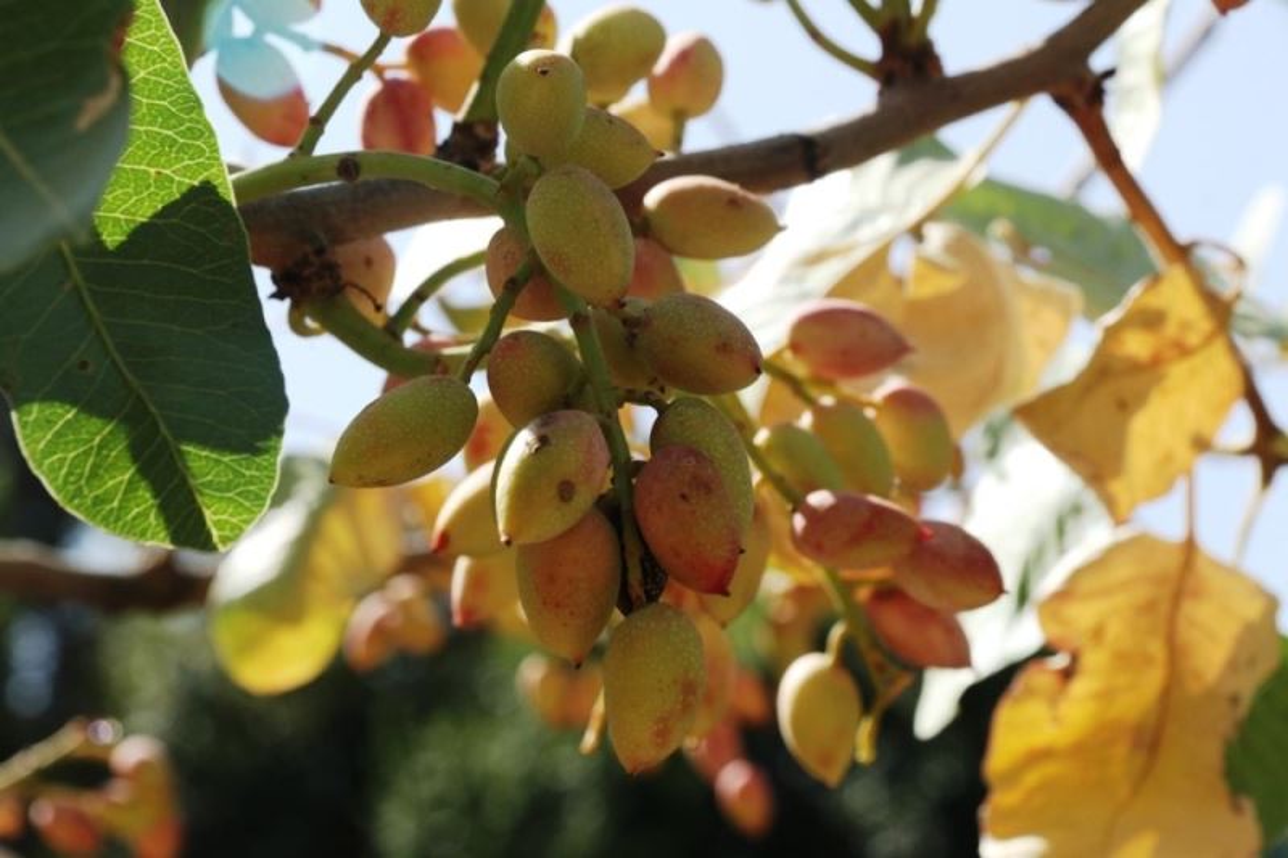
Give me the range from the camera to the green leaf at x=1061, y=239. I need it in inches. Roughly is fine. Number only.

24

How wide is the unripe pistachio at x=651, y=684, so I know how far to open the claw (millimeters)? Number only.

12

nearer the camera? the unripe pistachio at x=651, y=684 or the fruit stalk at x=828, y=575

unripe pistachio

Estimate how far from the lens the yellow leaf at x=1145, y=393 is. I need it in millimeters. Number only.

516

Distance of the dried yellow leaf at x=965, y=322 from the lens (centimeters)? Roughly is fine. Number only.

56

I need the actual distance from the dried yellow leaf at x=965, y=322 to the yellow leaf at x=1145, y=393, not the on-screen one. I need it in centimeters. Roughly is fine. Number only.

6

